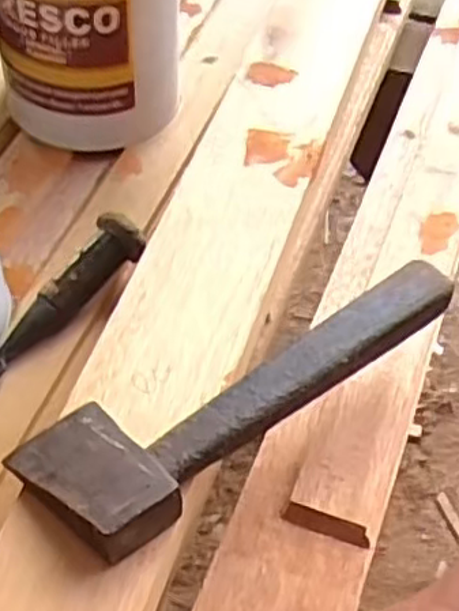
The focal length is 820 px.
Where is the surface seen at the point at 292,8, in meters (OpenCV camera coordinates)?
(0.062, -0.293, 0.891)

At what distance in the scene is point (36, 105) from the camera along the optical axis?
0.80 meters

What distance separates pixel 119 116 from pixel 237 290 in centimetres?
24.9

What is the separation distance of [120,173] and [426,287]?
13.09 inches

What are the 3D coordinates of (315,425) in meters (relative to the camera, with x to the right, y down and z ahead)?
(0.067, 0.094, 0.639)

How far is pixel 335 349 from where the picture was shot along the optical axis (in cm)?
57.5

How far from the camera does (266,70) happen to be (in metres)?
0.83

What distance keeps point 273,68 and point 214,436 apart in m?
0.43

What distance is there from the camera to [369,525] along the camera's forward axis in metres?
0.59

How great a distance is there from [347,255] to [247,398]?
272 mm

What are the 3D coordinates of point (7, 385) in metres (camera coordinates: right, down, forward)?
(-0.172, 0.062, 0.630)

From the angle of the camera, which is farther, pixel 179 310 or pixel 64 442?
pixel 179 310

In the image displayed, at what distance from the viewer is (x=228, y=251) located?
26.40 inches

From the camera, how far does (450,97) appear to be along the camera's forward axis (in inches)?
37.10

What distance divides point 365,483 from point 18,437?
0.27 meters

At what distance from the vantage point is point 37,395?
641mm

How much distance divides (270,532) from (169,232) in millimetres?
253

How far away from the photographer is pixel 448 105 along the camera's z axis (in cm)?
93.1

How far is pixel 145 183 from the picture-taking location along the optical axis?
80.5cm
